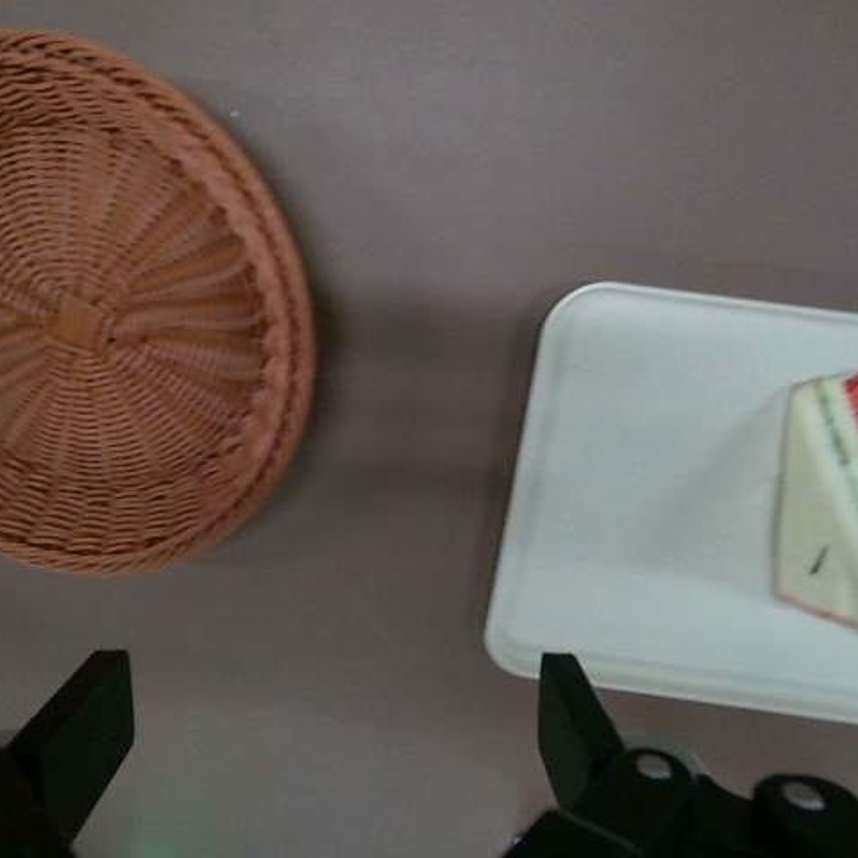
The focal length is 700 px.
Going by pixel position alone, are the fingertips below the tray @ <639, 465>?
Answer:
Yes.
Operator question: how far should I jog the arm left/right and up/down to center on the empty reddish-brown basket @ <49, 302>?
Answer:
Shift 19.1 cm left and 9.0 cm up.
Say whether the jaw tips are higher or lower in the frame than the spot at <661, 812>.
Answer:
The jaw tips are higher in the frame.
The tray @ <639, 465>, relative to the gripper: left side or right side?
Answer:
Right for the tray @ <639, 465>.
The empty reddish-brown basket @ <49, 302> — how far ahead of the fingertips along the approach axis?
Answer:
Around 26.7 cm forward.
